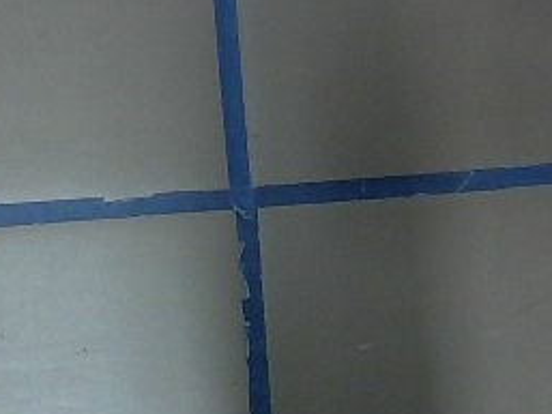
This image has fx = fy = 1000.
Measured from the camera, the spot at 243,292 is 463 mm away.
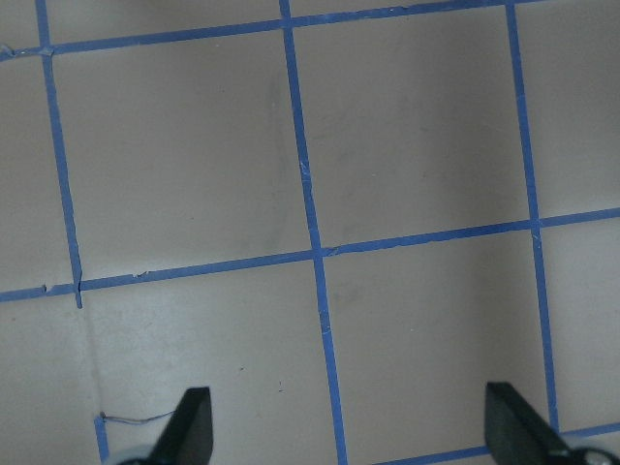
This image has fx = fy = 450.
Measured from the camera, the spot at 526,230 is 490 mm away.
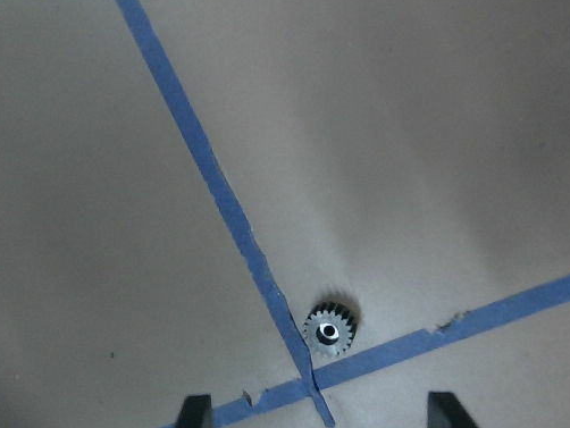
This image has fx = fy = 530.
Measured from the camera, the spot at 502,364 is 217 mm away.
